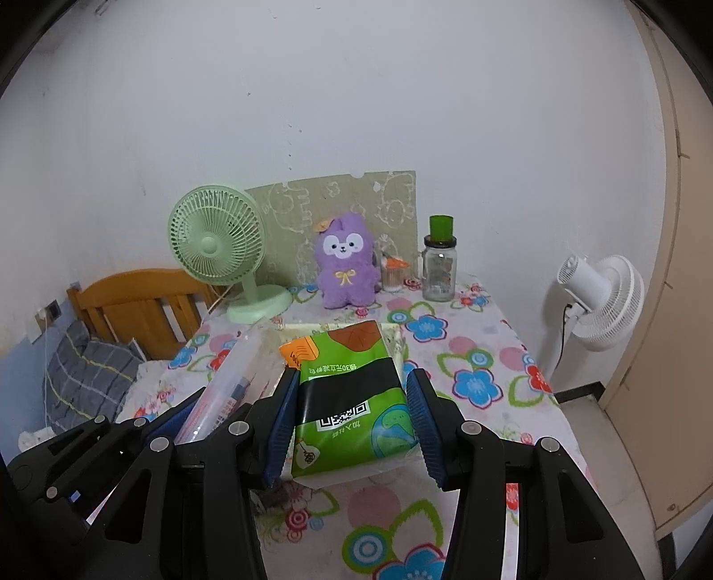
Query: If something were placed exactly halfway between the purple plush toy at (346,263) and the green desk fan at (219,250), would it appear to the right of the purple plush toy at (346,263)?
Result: No.
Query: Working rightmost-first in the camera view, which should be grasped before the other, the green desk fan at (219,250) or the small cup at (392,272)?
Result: The small cup.
